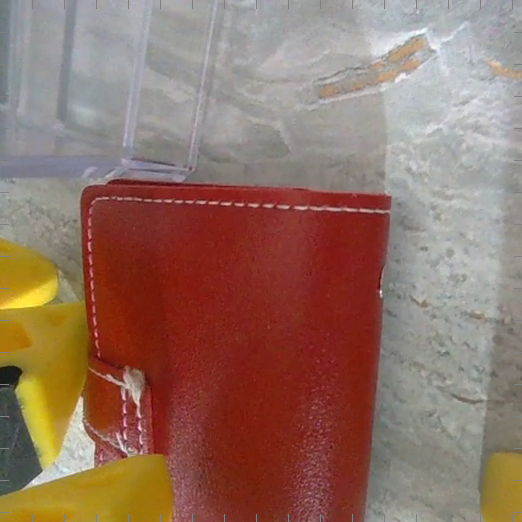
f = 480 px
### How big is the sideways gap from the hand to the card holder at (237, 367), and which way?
18 mm left or so.

